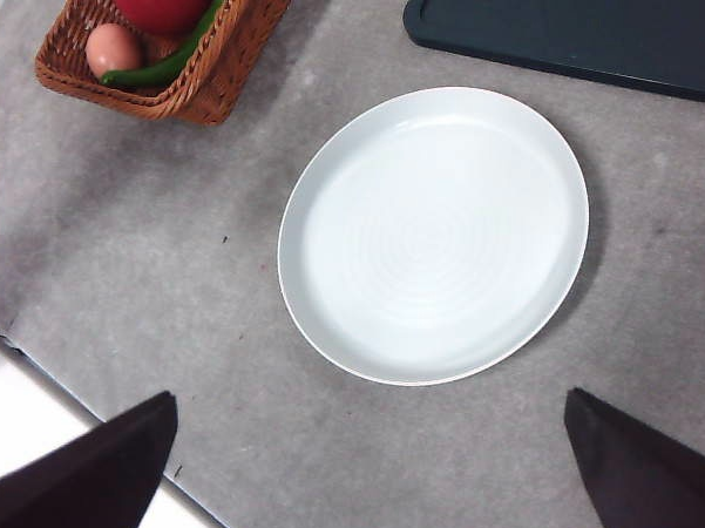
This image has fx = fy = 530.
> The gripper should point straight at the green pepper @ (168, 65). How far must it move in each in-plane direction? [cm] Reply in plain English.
In the wrist camera view, aligning the jaws with the green pepper @ (168, 65) takes a move of 15.6 centimeters left and 7.9 centimeters up.
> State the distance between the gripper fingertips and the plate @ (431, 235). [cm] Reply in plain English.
The gap between the jaw tips and the plate @ (431, 235) is about 20.9 centimeters.
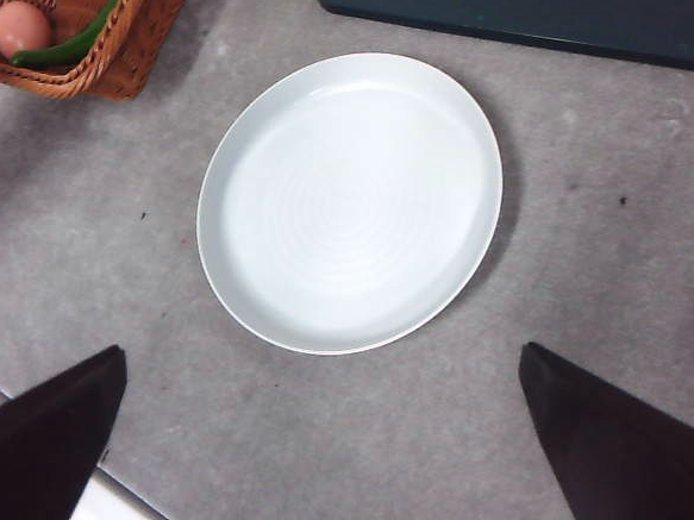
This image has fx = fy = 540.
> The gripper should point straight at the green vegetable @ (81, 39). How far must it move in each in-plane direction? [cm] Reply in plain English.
In the wrist camera view, aligning the jaws with the green vegetable @ (81, 39) takes a move of 18.1 centimeters left and 6.1 centimeters up.
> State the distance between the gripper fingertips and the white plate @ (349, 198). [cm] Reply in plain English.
The gap between the jaw tips and the white plate @ (349, 198) is about 21.1 centimeters.
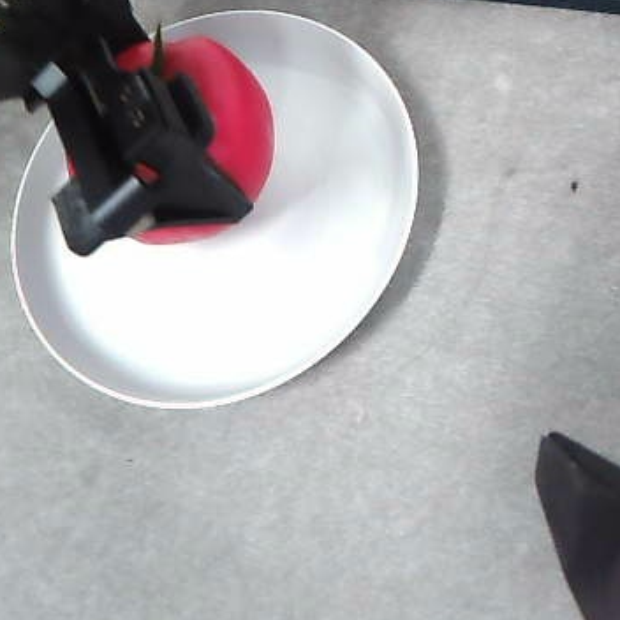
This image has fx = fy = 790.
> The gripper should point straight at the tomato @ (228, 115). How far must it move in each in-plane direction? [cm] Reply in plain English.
In the wrist camera view, aligning the jaws with the tomato @ (228, 115) takes a move of 0.7 centimeters left and 1.8 centimeters up.
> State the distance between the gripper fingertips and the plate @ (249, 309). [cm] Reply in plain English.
The gap between the jaw tips and the plate @ (249, 309) is about 21.0 centimeters.
